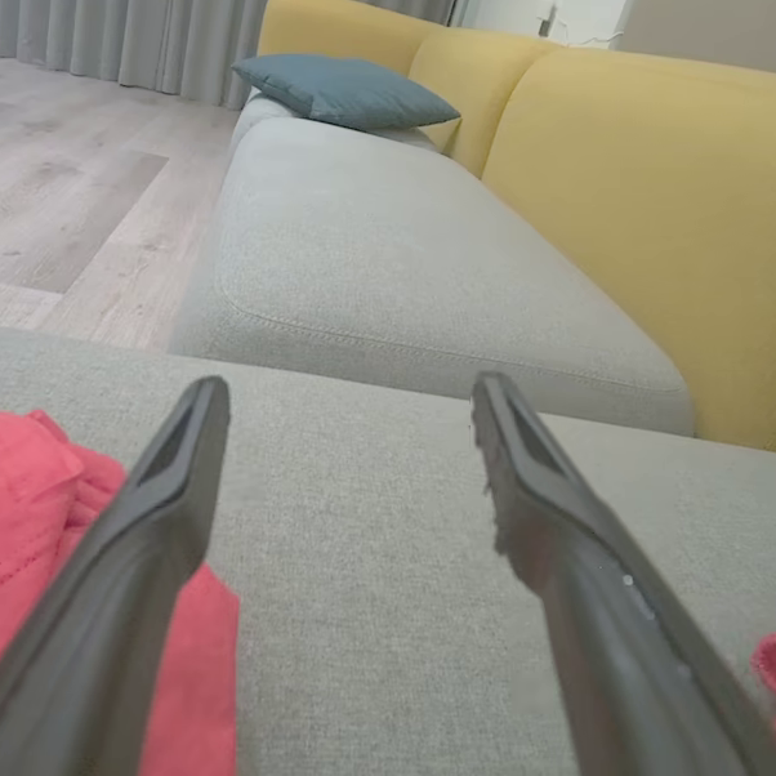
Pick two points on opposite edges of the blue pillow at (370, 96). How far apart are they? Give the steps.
Physical size ≈ 64.2 cm
Opposite edges: (233, 65), (457, 117)
Size in the image = sqrt((457 - 233)^2 + (117 - 65)^2) = 230 px
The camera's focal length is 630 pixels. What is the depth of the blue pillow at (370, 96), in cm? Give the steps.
Distance = focal length * physical size / size in the image = 630 * 64.2 / 230 = 175.9 cm
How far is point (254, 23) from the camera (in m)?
3.357
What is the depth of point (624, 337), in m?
0.739
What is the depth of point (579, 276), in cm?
92.0
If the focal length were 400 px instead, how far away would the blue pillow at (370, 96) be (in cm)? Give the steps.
Distance = focal length * physical size / size in the image = 400 * 64.2 / 230 = 111.7 cm
